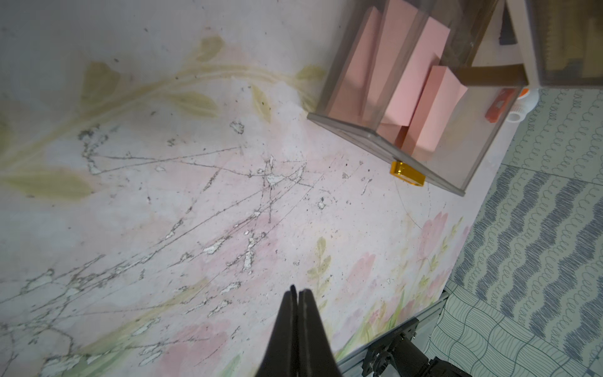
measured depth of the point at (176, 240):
5.8 inches.
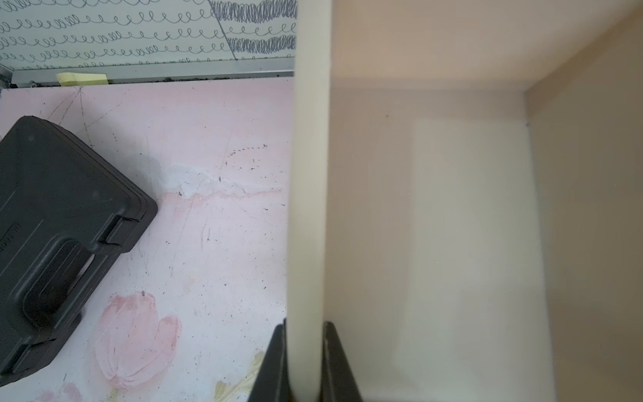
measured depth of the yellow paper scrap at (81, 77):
14.3 inches.
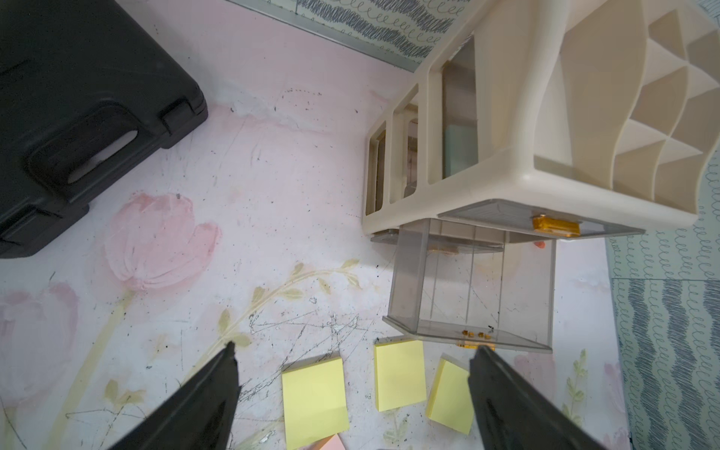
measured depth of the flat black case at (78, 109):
9.2 inches.
